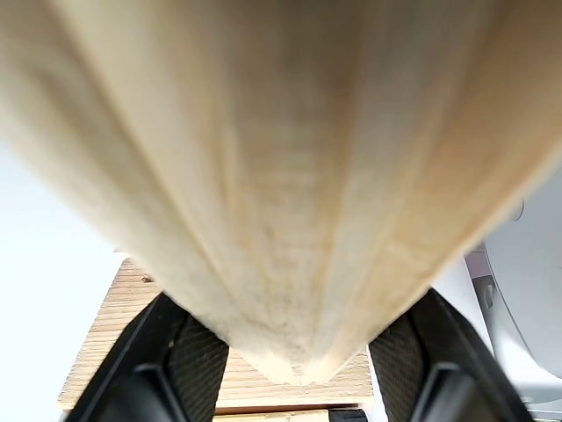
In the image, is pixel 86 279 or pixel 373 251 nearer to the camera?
pixel 373 251

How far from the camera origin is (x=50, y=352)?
0.259 meters

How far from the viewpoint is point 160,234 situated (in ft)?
0.203

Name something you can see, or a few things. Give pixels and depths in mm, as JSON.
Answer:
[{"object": "leg", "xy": [281, 176], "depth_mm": 51}]

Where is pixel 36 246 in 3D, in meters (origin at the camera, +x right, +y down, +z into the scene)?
(-0.344, 0.025, 0.361)

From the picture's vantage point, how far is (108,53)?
0.171 feet

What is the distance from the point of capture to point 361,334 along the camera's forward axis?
71mm

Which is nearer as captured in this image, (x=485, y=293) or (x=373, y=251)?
(x=373, y=251)

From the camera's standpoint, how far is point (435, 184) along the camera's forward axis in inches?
2.04

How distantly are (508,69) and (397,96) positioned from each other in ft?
0.070

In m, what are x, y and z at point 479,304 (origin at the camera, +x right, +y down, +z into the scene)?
(0.188, 0.075, 0.263)

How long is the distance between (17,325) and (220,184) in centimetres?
37.8

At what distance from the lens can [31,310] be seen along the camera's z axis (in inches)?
11.55

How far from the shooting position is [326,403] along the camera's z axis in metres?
0.164

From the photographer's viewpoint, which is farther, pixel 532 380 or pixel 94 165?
pixel 532 380

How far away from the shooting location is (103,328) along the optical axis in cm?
19.1

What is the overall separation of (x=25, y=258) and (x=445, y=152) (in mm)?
483

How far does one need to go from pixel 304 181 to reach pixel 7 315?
41.2cm
